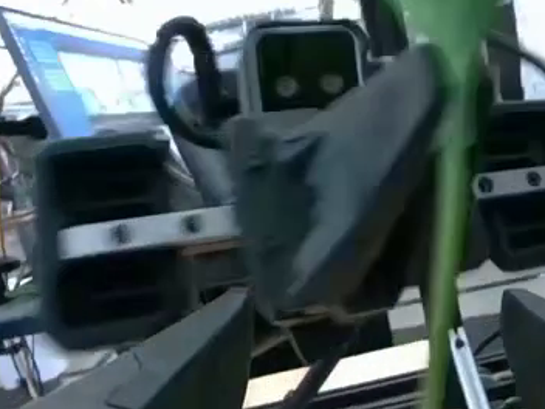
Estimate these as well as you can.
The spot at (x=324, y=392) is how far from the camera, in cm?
66.8 cm

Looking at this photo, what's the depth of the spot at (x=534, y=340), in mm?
86 mm

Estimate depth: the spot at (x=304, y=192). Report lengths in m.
0.130 m

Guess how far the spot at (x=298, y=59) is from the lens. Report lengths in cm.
19.4 cm

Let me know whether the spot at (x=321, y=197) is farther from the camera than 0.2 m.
no

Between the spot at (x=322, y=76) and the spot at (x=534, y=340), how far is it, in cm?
13.7 cm

